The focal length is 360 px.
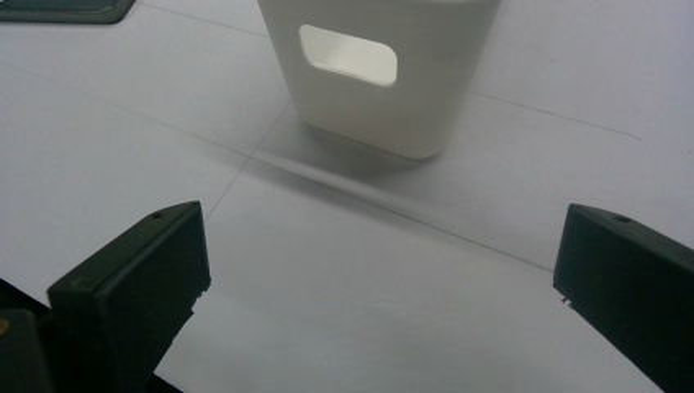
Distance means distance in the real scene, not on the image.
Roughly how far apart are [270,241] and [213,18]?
0.19 metres

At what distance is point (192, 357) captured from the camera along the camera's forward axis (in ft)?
0.50

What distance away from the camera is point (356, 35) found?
129mm

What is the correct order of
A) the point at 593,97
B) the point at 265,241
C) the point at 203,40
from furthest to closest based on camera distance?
the point at 203,40 > the point at 593,97 > the point at 265,241

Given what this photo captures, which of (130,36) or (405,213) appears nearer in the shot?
(405,213)

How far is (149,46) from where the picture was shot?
25.1cm

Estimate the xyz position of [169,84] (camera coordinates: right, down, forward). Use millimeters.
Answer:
(-115, -74, 232)

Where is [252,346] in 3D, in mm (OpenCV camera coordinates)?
(-40, 64, 153)

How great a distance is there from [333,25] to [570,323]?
156mm

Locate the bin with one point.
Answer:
[377, 74]

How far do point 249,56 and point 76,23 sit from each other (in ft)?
0.49

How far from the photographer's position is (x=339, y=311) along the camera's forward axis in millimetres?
158

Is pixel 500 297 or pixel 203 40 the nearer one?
pixel 500 297

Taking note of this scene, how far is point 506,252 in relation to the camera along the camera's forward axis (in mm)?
167

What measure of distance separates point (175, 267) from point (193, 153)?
14.0 cm

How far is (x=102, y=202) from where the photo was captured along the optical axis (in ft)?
0.63

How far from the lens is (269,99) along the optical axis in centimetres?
22.0

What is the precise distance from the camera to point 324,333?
15.4 centimetres
